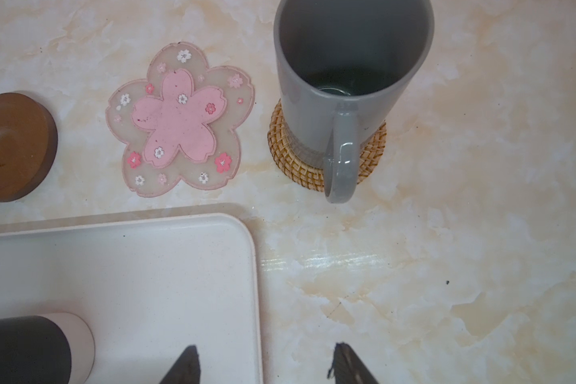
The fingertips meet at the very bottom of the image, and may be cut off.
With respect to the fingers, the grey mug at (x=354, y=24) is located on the right.
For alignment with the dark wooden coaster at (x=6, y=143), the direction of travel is left.
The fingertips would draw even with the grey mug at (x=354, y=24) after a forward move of 148 mm.
